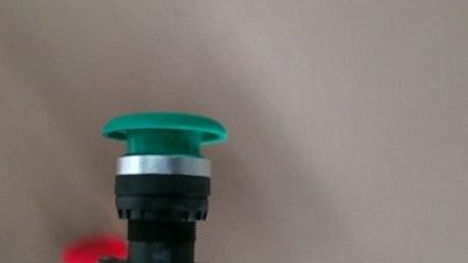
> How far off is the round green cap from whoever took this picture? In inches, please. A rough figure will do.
6in
